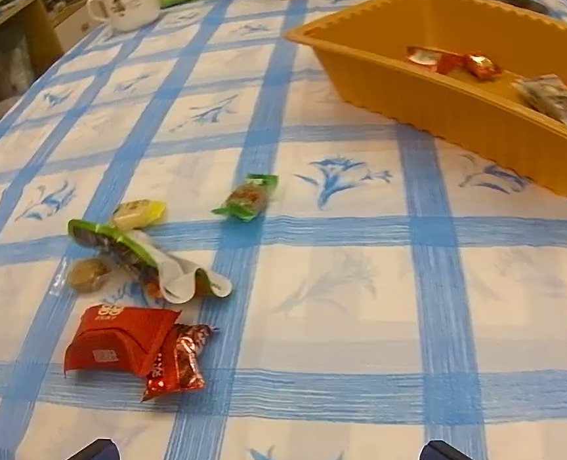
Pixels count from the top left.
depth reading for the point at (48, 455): 21.6 cm.
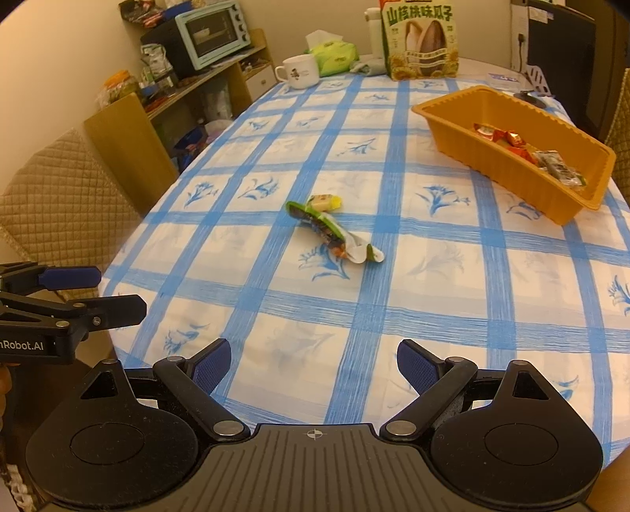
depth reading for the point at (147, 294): 32.8 cm.
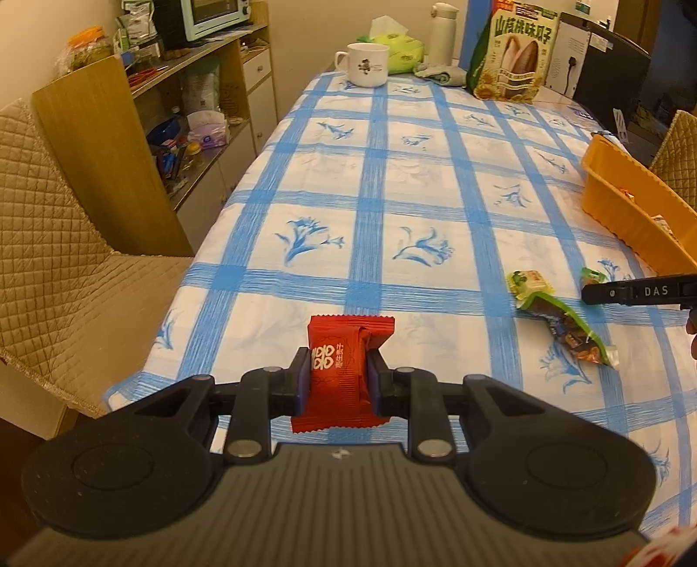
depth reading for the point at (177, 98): 105.0 cm.
